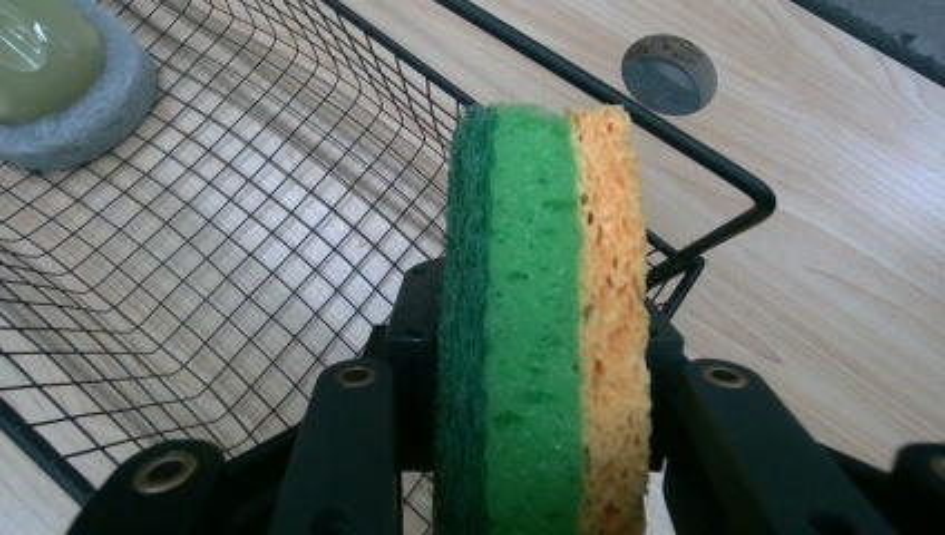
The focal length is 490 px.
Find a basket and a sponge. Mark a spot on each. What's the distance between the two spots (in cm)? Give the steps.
Basket: pixel (208, 257), depth ≈ 20.8 cm
Sponge: pixel (50, 143), depth ≈ 20.0 cm
Difference across the image ≈ 7.8 cm
Depth difference = 20.8 - 20.0 = 0.8 cm
Total distance = √(difference across the image² + depth difference²) = √(7.8² + 0.8²) = 7.8 cm
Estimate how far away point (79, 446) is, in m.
0.186
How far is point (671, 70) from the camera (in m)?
0.261
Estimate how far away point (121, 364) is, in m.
0.193
